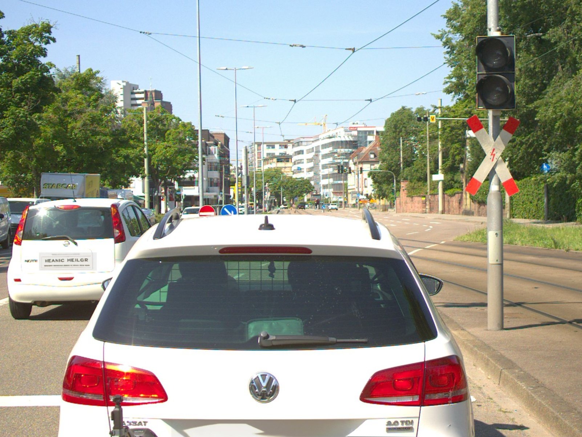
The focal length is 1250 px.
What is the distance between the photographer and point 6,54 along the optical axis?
55.3m

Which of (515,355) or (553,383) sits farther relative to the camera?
(515,355)

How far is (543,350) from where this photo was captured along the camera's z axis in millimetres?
11175

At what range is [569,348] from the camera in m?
11.3

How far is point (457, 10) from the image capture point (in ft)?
192

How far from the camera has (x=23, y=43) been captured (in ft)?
181

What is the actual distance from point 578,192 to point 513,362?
54.0 m

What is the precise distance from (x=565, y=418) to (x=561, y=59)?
49.5m

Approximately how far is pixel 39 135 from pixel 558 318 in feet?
141

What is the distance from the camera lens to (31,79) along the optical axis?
54.2 metres

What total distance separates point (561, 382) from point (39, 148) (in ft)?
182

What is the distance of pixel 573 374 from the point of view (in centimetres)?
964

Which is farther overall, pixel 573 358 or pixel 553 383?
pixel 573 358

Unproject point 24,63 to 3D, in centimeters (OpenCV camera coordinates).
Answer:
(-1165, -672, 5446)

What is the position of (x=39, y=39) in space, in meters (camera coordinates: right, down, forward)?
(-11.12, -7.84, 55.17)

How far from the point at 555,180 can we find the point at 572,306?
54070 millimetres

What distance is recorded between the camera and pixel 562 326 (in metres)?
13.2

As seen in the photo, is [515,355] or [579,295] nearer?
[515,355]

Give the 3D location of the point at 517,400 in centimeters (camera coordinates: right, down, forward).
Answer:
(170, 135, 935)

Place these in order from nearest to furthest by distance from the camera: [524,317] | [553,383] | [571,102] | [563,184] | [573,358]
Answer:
[553,383]
[573,358]
[524,317]
[571,102]
[563,184]

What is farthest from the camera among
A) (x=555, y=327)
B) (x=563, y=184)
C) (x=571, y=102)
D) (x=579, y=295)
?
(x=563, y=184)

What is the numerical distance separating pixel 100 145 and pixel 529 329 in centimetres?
6289

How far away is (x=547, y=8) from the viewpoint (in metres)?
57.1
